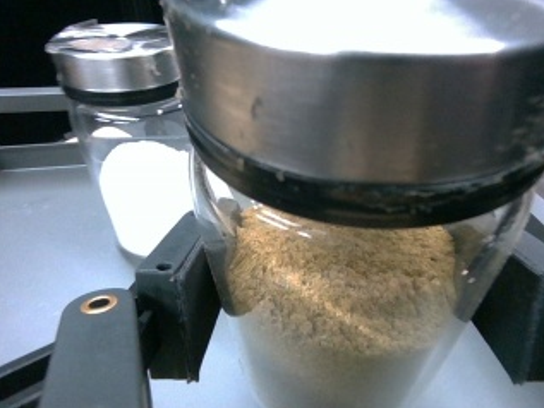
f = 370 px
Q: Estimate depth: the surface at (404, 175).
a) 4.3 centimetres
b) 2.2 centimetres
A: a) 4.3 centimetres
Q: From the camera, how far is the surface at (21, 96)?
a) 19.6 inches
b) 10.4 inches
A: b) 10.4 inches
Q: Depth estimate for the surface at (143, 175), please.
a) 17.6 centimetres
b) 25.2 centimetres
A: a) 17.6 centimetres
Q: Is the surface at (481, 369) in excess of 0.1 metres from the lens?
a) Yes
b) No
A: a) Yes
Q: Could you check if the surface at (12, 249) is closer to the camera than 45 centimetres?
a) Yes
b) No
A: a) Yes
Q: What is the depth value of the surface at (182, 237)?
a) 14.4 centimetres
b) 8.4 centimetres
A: b) 8.4 centimetres
